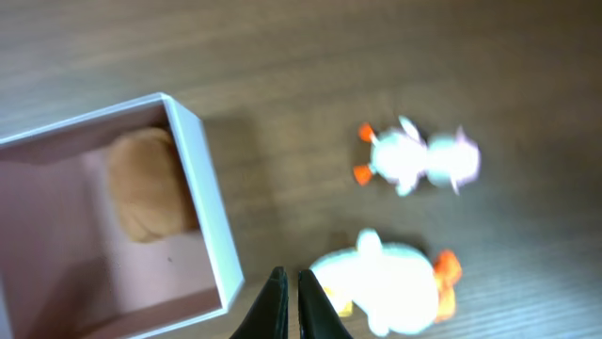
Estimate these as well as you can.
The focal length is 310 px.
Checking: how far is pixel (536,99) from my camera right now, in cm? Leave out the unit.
35.8
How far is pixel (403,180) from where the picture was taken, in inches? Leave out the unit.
12.5
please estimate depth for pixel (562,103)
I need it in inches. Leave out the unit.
14.1
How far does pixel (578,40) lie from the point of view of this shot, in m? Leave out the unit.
0.365
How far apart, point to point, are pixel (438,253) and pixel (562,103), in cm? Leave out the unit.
23.3
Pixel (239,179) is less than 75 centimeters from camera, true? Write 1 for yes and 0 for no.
1
